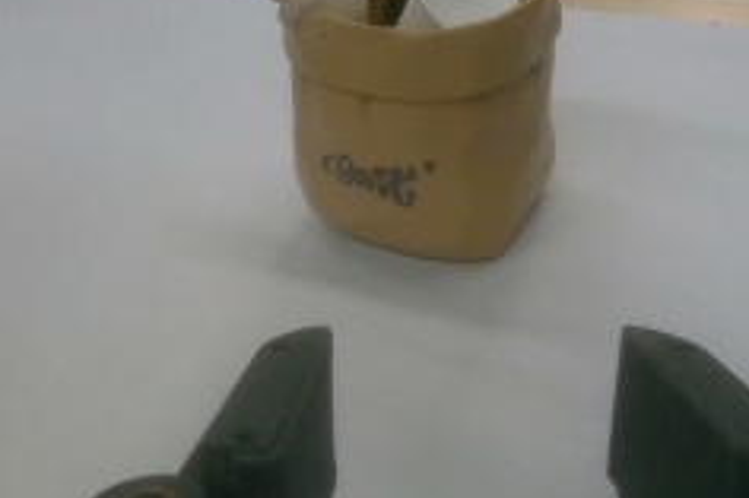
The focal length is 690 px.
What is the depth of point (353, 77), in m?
0.182
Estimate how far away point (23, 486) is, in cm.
18.2
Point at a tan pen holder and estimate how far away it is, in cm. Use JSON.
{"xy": [423, 103], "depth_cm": 18.0}
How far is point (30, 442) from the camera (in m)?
0.192
